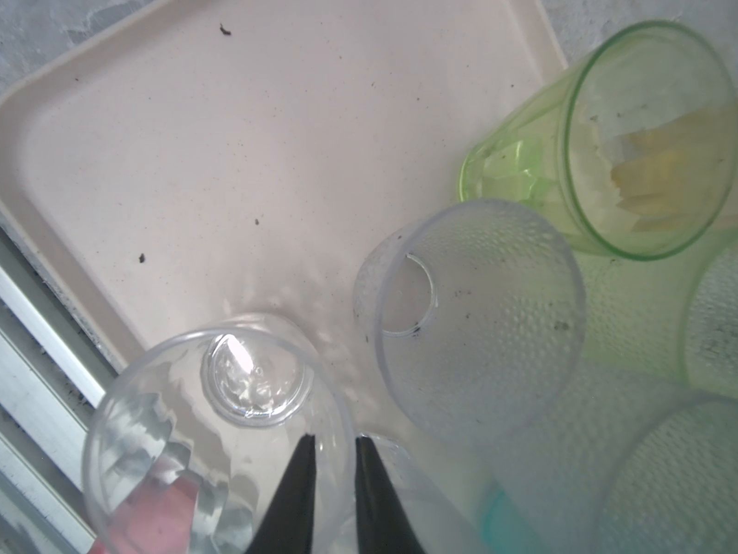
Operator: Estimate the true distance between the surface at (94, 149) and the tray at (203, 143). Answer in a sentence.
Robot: I'd say 4.7 cm.
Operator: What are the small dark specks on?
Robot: The pale tray.
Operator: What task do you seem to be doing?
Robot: I seem to be picking up or arranging drinking cups.
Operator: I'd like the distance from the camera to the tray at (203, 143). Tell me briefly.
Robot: Roughly 14.2 cm.
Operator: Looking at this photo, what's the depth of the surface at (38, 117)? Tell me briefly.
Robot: About 12.0 cm.
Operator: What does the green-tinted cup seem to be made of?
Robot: It seems to be made of see-through plastic.
